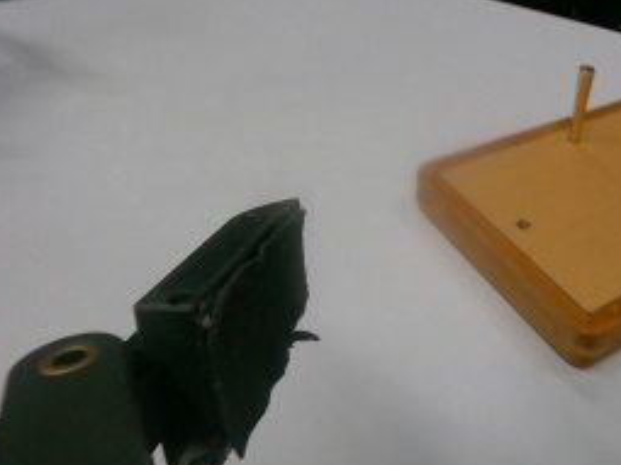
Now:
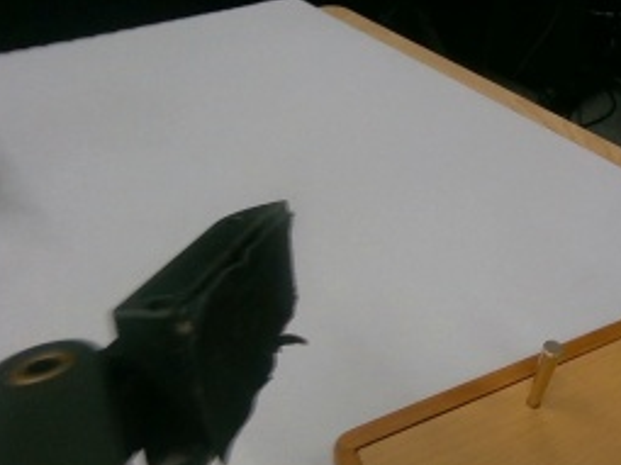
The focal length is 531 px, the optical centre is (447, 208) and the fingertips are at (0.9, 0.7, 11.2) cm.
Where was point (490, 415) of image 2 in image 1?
[540, 148]
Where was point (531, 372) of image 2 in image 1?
[568, 126]
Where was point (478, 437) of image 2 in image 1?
[534, 159]
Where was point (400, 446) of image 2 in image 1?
[472, 168]
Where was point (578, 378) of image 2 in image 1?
[608, 127]
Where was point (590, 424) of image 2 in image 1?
out of view
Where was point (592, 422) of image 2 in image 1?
out of view
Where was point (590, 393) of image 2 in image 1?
[619, 133]
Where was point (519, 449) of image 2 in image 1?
[569, 163]
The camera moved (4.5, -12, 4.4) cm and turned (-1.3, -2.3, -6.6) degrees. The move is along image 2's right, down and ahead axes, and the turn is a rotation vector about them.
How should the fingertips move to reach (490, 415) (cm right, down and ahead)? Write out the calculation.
Same point in image 1: (540, 148)
Lens distortion: small
With the camera's turn undone = (540, 148) rotated by (1.3, 2.3, 6.6) degrees = (569, 148)
Disparity in y = 148 − 415 = -267 px
Pixels from centre = 148 − 208 = -60 px
Depth = (focal length × move down − pixels from centre × move ahead) / disparity = (531 × (-12) − (-60) × 4.4) / (-267) = (-6372 − (-264)) / (-267) = -6108 / (-267) = 22.9 cm
Right of the camera = (x − centre x) × depth / focal length = (490 − 447) × 22.9 / 531 = 1.9 cm
Down from the camera = (y − centre y) × depth / focal length = (415 − 208) × 22.9 / 531 = 8.9 cm
Offset = (right, down, depth) − fingertips = (1.9, 8.9, 22.9) − (0.9, 0.7, 11.2) = (1.0, 8.2, 11.7) cm
Would closing now pinch that exact spot? no
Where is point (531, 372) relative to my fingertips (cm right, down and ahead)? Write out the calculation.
Same point in image 1: (568, 126)
Lens distortion: small
With the camera's turn undone = (568, 126) rotated by (1.3, 2.3, 6.6) degrees = (601, 129)
Disparity in y = 129 − 372 = -243 px
Pixels from centre = 129 − 208 = -79 px
Depth = (focal length × move down − pixels from centre × move ahead) / disparity = (531 × (-12) − (-79) × 4.4) / (-243) = (-6372 − (-347.6)) / (-243) = -6024.4 / (-243) = 24.8 cm
Right of the camera = (x − centre x) × depth / focal length = (531 − 447) × 24.8 / 531 = 3.9 cm
Down from the camera = (y − centre y) × depth / focal length = (372 − 208) × 24.8 / 531 = 7.7 cm
Offset = (right, down, depth) − fingertips = (3.9, 7.7, 24.8) − (0.9, 0.7, 11.2) = (3.0, 7.0, 13.6) cm
Would closing now pinch that exact spot? no
